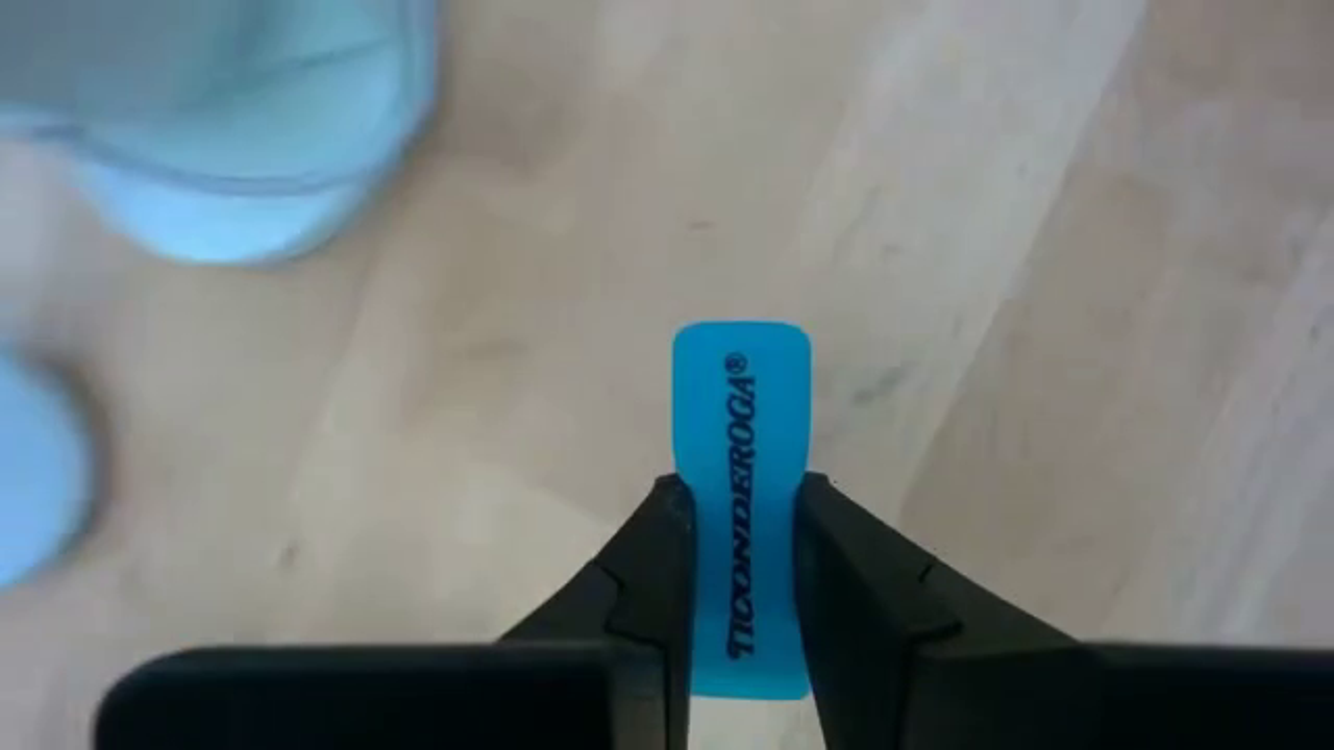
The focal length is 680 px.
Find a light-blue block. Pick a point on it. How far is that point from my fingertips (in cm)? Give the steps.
Where the fingertips would meet: at (735, 500), depth ≈ 11.0 cm
Light-blue block: at (743, 451), depth ≈ 8.8 cm
Ahead = object depth − fingertip depth = 8.8 − 11.0 = -2.2 cm
Right of the fingertips ≈ -0.1 cm
Down from the fingertips ≈ -1.0 cm
Distance = √(ahead² + right² + down²) = √((-2.2)² + (-0.1)² + (-1.0)²) = 2.4 cm
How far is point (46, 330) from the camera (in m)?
0.17
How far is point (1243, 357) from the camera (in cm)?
12.6
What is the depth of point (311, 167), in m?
0.15
